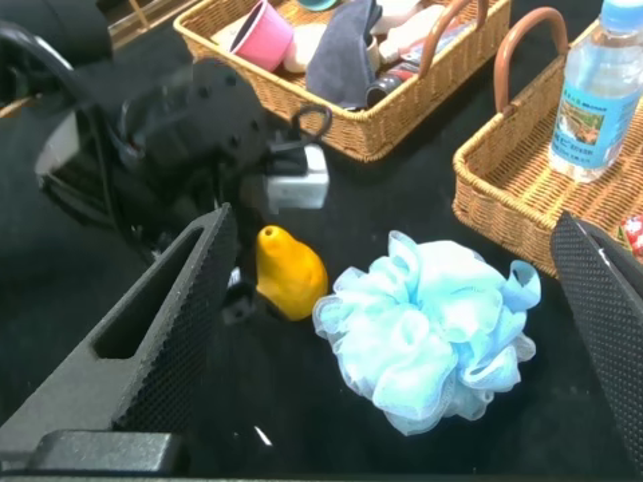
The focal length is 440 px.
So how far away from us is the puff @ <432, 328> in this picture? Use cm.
27.7 centimetres
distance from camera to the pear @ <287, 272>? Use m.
0.371 metres
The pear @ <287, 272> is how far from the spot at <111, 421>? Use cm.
30.1 centimetres
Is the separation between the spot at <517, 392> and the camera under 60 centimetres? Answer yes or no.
yes
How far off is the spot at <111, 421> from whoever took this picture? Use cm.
7.0 centimetres
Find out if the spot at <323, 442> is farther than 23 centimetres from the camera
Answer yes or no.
yes
